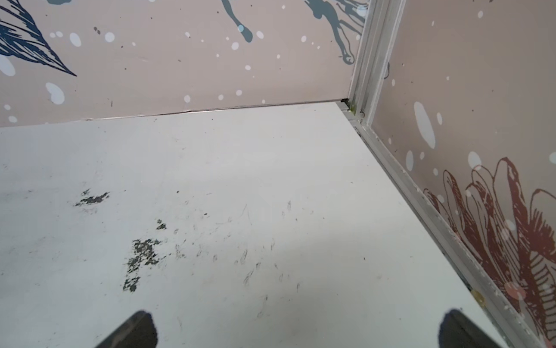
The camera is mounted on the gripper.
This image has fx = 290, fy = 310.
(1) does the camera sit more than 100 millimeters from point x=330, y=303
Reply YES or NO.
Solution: YES
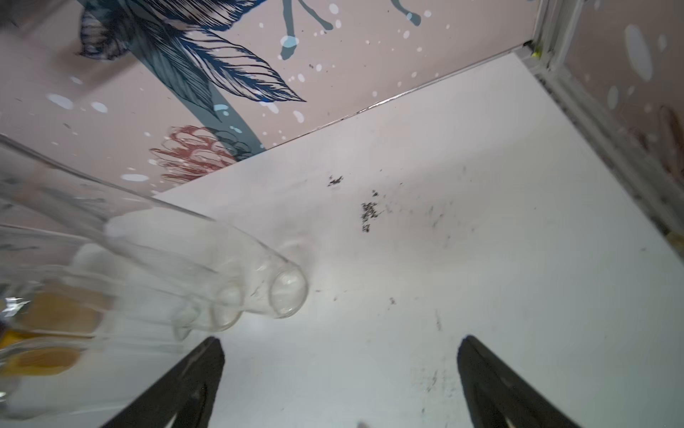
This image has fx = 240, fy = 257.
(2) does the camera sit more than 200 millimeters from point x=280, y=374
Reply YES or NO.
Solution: YES
